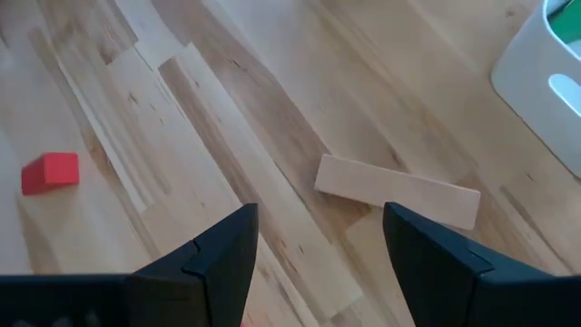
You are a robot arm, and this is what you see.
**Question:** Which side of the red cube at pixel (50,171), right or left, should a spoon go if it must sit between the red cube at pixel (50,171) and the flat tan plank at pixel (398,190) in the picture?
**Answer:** right

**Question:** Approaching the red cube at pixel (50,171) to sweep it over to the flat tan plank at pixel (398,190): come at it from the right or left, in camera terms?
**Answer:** left

